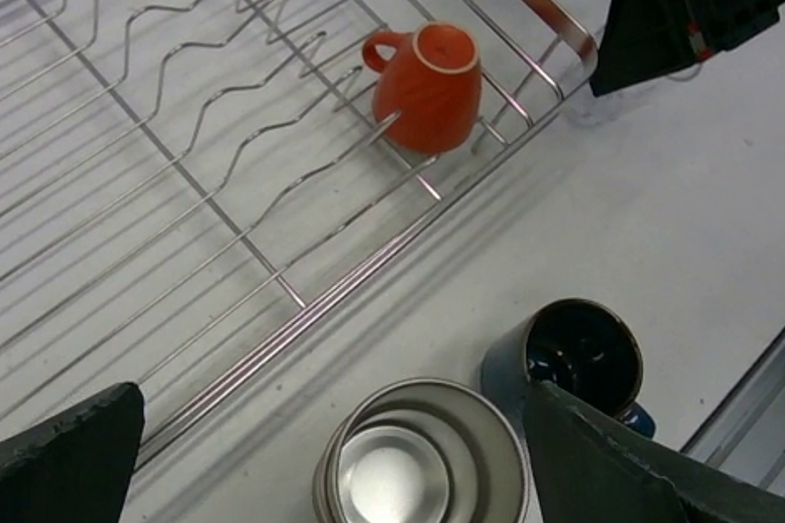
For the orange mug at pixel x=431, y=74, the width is 0.063 m.
